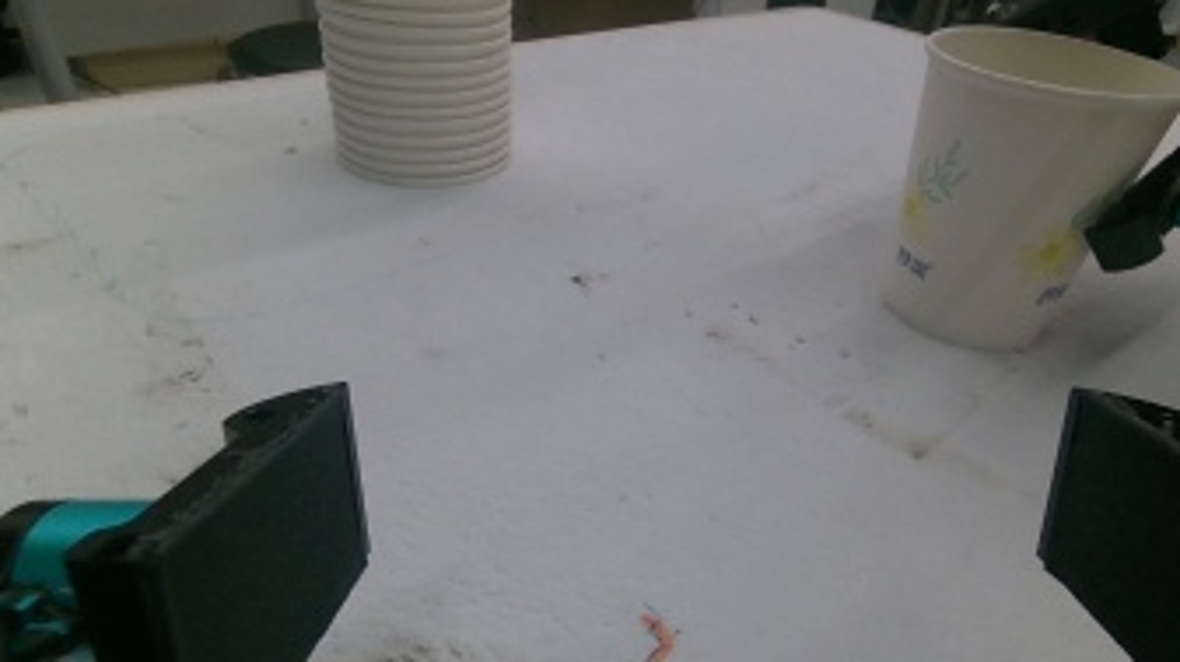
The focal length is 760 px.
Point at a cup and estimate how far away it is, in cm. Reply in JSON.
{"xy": [1048, 110], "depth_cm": 19.3}
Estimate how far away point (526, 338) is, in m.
0.224
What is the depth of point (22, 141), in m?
0.299
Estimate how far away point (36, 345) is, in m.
0.200
